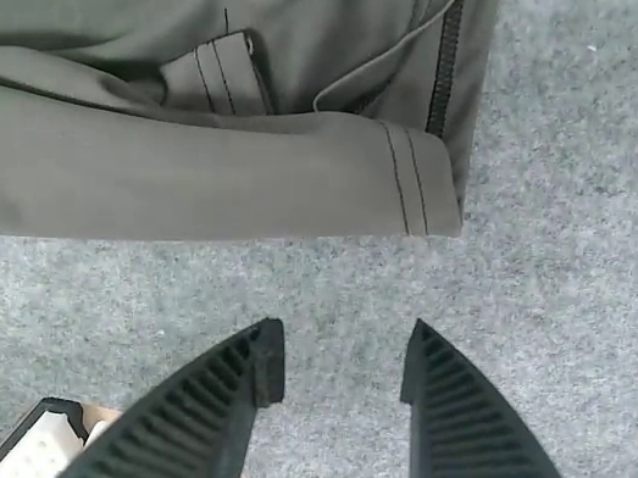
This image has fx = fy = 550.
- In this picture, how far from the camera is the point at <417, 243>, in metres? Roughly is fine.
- I'd say 0.23 metres.
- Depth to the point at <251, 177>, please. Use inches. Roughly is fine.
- It's about 8 inches away.
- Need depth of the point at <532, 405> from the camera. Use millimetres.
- It's 262 millimetres away.
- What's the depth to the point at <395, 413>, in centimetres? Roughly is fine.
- The camera is 26 centimetres from the point at <395, 413>.
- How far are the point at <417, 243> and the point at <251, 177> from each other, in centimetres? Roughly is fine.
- Around 7 centimetres.
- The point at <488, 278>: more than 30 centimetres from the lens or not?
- no
